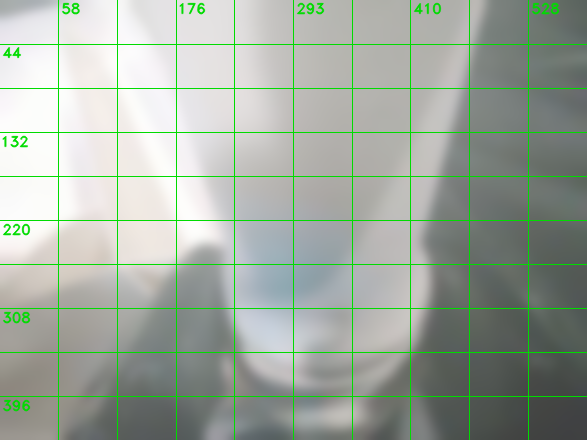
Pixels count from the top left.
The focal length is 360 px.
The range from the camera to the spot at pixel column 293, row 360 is 3.1 inches.
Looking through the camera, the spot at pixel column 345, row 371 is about 3.1 inches away.
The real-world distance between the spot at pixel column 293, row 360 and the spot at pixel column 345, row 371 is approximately 0.5 inches.
